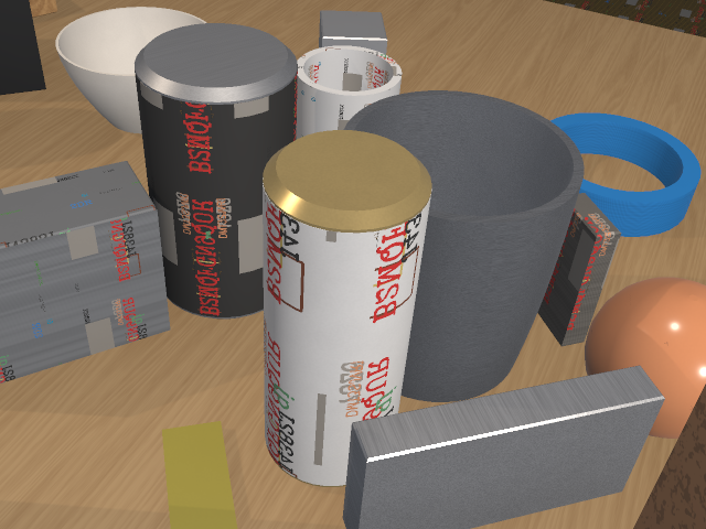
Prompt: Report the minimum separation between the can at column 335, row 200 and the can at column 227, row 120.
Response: about 5 cm

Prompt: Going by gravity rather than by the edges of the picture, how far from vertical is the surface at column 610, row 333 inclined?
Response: about 27 deg

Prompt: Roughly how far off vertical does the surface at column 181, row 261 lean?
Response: about 0 deg

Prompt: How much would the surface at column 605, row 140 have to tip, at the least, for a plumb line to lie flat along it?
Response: about 0 deg

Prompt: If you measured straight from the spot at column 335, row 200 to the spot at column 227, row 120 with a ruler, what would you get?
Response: about 10 cm

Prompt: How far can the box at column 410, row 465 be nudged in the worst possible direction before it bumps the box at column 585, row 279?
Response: about 6 cm

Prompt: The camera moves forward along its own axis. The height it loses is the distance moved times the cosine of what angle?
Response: about 50 deg

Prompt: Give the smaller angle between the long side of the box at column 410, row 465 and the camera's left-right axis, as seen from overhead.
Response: about 17 deg

